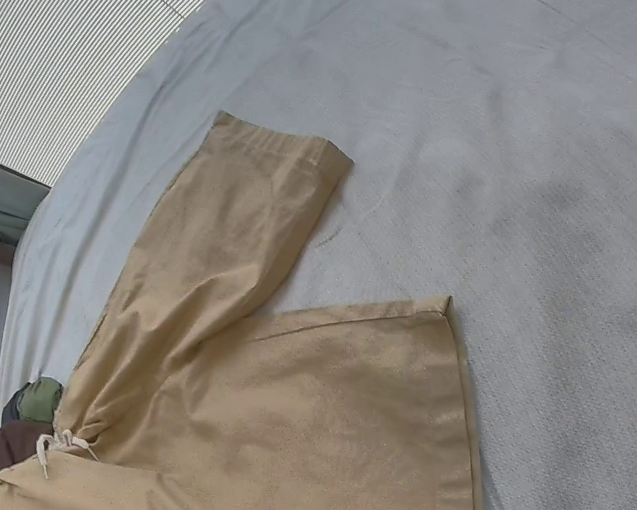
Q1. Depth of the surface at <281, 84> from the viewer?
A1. 0.400 m

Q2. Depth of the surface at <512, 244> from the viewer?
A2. 0.190 m

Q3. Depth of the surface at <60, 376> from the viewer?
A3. 0.444 m

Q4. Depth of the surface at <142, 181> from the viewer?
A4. 0.512 m

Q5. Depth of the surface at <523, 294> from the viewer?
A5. 0.176 m

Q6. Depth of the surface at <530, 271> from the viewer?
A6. 0.178 m

